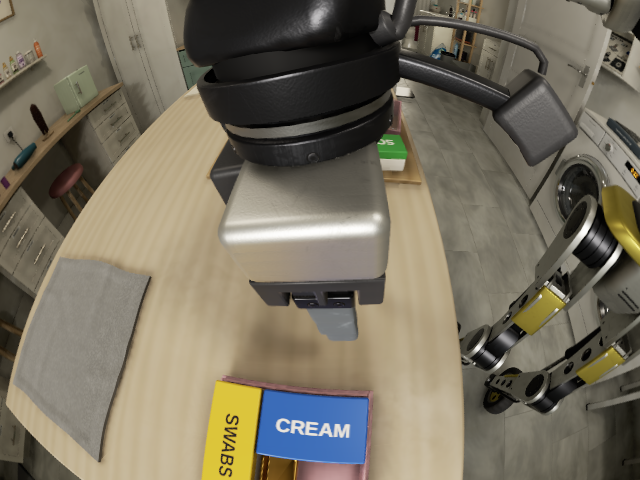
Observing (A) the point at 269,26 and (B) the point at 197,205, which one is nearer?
(A) the point at 269,26

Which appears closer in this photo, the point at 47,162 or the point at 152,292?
the point at 152,292

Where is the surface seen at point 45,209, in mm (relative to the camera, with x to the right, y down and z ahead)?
(-2030, -226, 1192)

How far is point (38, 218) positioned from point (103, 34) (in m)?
1.687

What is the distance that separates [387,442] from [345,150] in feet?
0.762

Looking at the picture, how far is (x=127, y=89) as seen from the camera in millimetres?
1703

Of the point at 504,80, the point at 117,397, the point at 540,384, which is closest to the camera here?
the point at 117,397

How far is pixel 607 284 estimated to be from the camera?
0.263 metres

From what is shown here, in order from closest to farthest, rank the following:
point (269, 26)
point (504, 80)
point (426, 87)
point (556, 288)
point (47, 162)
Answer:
point (269, 26)
point (556, 288)
point (47, 162)
point (504, 80)
point (426, 87)

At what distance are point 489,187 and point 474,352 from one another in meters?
1.501

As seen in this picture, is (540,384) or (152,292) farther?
(540,384)

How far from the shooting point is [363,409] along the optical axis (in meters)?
0.163

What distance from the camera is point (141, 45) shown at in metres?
1.385

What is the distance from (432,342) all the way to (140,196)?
0.476 meters

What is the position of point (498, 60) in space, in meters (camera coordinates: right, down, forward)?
(1.647, -1.656, 1.650)

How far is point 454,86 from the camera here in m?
0.064

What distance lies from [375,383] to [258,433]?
0.112 meters

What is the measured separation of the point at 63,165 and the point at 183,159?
2.009 metres

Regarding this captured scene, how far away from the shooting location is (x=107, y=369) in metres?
0.205

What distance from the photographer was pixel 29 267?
2.659 ft

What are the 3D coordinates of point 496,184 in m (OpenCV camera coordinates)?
(1.294, -0.407, 1.616)

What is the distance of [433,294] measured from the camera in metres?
0.263

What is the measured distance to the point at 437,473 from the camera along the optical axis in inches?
6.02
